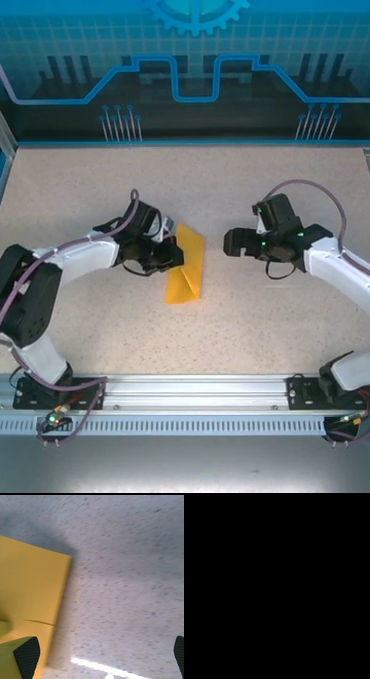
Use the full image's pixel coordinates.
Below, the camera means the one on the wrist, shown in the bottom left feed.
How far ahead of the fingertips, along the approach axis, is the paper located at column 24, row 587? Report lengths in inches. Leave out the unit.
4.3
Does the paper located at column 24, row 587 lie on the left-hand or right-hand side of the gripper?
left
